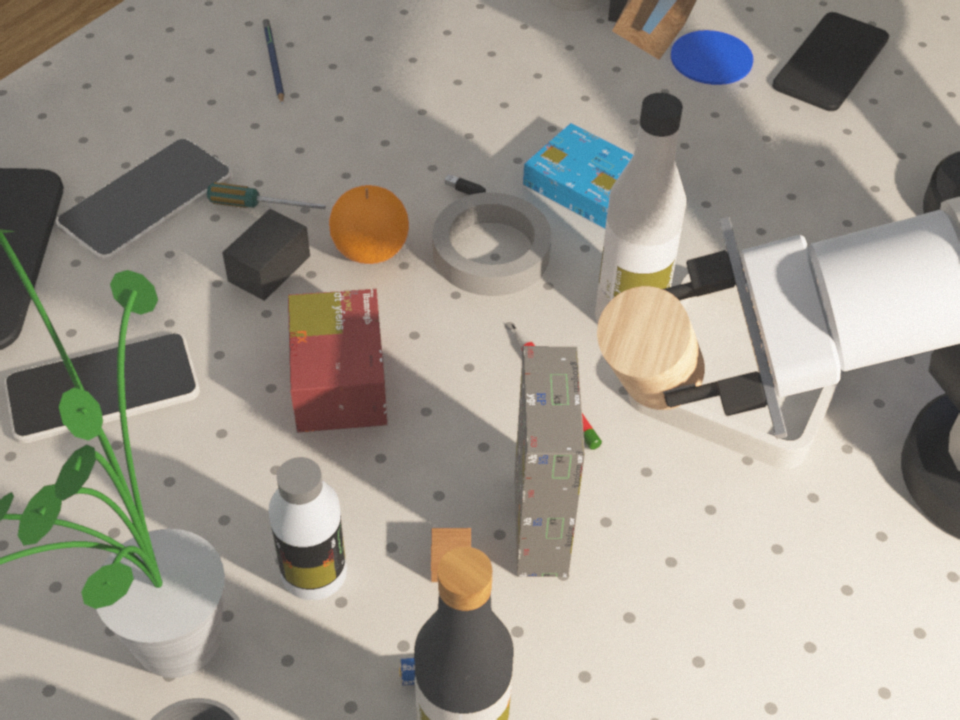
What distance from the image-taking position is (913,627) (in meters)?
0.961

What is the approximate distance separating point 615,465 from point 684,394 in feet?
1.116

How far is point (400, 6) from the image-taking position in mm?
1423

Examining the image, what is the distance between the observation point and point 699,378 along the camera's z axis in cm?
75.0

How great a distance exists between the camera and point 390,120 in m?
1.305

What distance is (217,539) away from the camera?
999 millimetres

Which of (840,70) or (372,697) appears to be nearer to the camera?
(372,697)

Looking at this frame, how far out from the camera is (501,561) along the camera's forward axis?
3.250 feet

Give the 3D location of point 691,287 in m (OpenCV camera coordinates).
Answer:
(0.116, -0.040, 0.726)

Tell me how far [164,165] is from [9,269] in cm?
17.8

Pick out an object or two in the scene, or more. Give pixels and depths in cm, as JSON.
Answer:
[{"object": "coaster", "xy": [712, 57], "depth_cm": 137.0}, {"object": "phone", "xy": [142, 199], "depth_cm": 121.7}]

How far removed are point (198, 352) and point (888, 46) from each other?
2.593 feet

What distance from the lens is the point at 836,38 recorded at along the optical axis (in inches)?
54.61

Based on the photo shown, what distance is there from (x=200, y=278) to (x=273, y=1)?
407 mm

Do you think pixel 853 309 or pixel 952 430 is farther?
pixel 952 430

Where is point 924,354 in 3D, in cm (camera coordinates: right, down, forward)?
(37.7, -0.5, 112.6)

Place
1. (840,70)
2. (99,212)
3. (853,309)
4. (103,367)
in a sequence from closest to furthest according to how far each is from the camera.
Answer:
(853,309) < (103,367) < (99,212) < (840,70)

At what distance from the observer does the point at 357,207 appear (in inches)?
44.77
